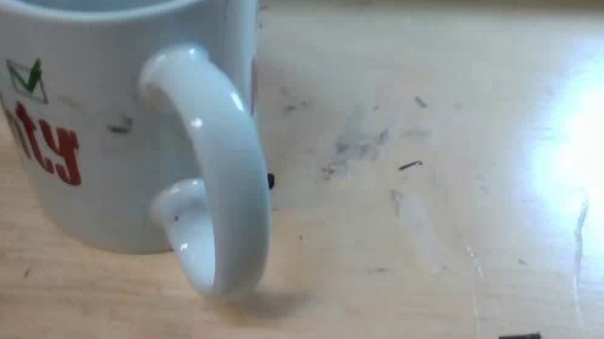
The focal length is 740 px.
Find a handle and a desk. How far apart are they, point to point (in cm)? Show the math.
Handle: at (222, 179), depth: about 18.3 cm
Desk: at (417, 179), depth: about 27.9 cm
Offset in the image plane: about 6.8 cm
Depth offset = 27.9 - 18.3 = 9.6 cm
Straight-line distance = sqrt(offset in the image plane^2 + depth offset^2) = sqrt(6.8^2 + 9.6^2) = 11.8 cm
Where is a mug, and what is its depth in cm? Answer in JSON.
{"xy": [99, 94], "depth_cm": 19.7}
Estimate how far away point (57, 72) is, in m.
0.192
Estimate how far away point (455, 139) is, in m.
0.294
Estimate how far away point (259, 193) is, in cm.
18.8
